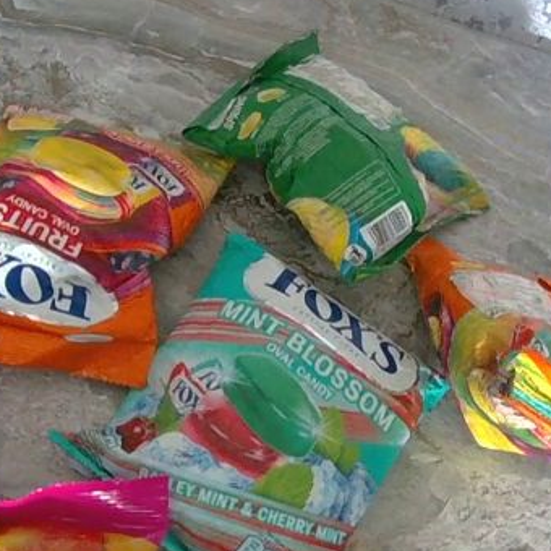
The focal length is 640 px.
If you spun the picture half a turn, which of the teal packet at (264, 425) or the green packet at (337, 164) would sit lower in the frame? the green packet
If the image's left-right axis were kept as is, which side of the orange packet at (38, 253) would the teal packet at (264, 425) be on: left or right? right
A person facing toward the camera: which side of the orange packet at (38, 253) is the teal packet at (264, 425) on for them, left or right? left
